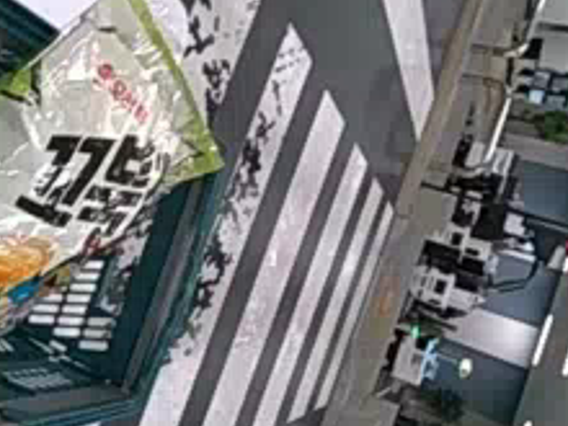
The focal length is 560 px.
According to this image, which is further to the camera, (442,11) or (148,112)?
(442,11)

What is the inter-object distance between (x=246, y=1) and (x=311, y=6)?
0.662 meters

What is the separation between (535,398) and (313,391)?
27.240ft

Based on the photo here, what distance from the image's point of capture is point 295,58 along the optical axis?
2733 millimetres

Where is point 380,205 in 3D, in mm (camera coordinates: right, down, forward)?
(904, -76, 5566)

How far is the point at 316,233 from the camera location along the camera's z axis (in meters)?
3.899

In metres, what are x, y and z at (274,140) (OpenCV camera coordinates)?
(-0.053, -0.358, 2.786)

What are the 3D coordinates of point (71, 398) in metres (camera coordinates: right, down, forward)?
(-0.134, 0.117, 0.336)

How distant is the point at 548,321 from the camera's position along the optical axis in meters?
13.236

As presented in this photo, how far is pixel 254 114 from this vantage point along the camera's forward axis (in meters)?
2.505

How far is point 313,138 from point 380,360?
5.231 m

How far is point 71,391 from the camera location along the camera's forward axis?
0.349m

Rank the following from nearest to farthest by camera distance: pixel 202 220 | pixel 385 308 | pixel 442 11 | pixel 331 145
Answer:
1. pixel 202 220
2. pixel 331 145
3. pixel 442 11
4. pixel 385 308

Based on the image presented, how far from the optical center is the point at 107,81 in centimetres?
23.0

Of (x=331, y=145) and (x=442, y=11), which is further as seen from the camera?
(x=442, y=11)

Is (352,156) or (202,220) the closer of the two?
(202,220)

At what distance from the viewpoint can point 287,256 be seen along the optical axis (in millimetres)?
3503

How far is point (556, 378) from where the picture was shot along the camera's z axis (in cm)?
1050.0

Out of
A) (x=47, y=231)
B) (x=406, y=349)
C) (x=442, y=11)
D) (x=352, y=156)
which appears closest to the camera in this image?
(x=47, y=231)

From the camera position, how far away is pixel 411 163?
638.5 centimetres

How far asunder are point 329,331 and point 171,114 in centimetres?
506.5

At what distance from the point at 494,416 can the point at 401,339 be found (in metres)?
5.764

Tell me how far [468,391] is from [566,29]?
28.810 feet
